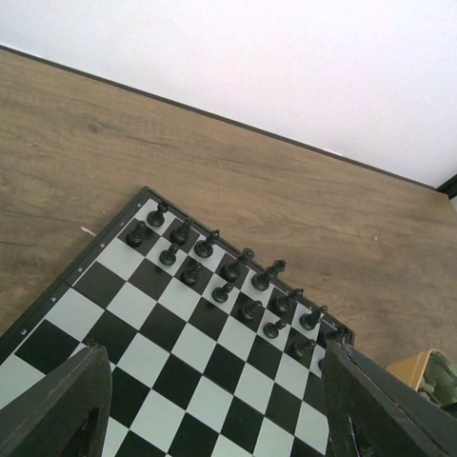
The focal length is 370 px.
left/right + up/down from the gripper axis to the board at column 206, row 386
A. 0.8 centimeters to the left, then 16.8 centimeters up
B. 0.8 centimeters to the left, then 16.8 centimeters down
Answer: B. 0.8 centimeters to the left, then 16.8 centimeters down
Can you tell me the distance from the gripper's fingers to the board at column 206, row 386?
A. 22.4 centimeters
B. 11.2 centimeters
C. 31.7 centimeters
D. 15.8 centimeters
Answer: A. 22.4 centimeters
